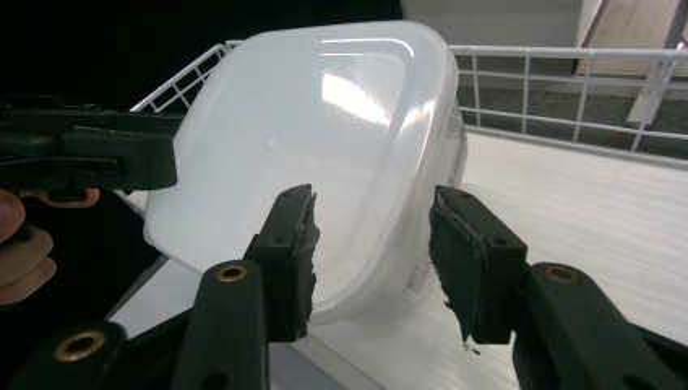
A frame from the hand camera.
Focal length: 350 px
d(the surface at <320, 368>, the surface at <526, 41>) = 164.9 cm
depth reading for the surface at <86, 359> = 4.8 cm
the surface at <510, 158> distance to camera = 19.6 cm
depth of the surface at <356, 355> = 14.8 cm
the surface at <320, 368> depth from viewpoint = 33.9 cm
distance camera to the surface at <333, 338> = 15.6 cm
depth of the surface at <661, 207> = 15.5 cm
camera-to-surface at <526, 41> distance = 151.1 cm
